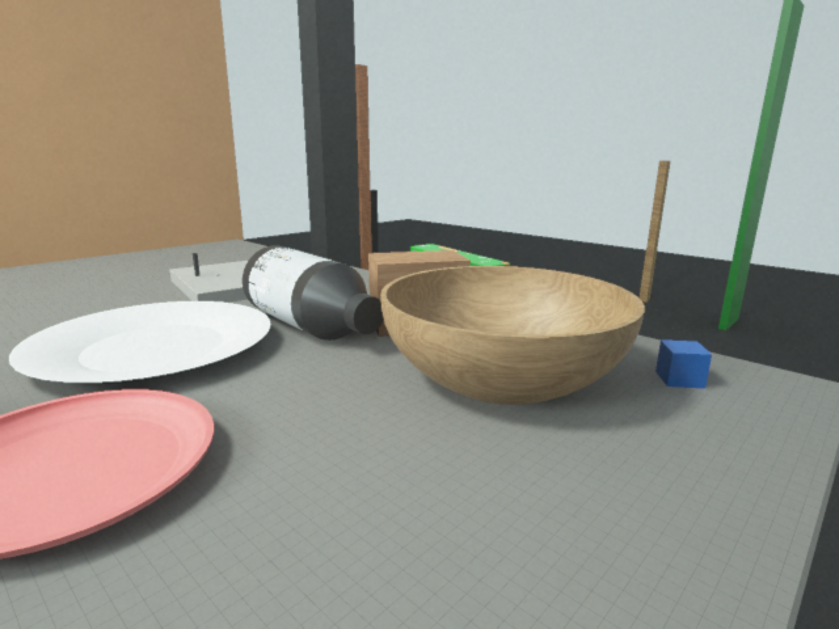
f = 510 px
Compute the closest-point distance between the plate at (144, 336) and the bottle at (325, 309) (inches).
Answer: ~0.2 inches
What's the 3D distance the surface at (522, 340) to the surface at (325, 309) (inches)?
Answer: ~7.2 inches
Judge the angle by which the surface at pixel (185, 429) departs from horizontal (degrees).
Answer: ~21°
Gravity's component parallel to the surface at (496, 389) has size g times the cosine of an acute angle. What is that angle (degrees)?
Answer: ~41°
